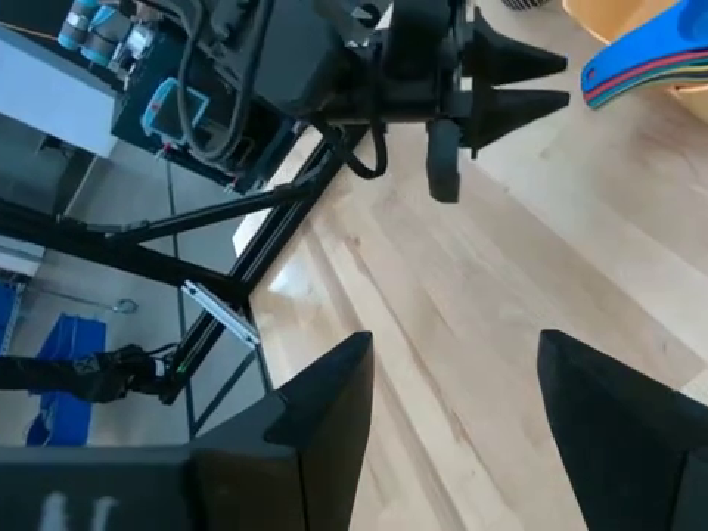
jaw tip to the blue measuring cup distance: 305 mm
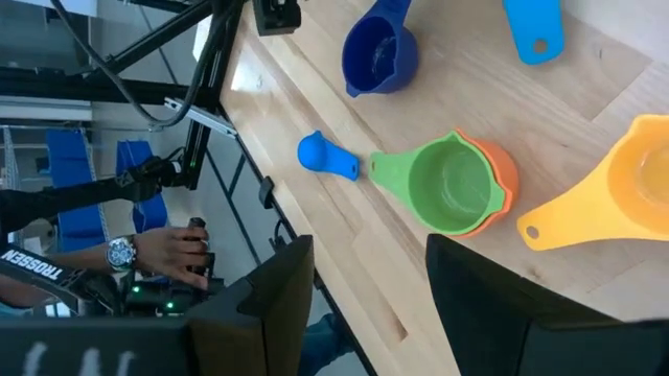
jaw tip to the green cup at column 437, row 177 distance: 224 mm
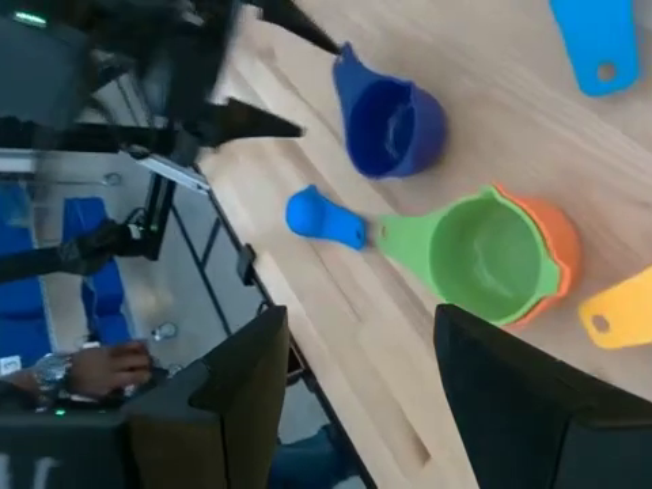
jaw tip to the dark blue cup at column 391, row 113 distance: 291 mm
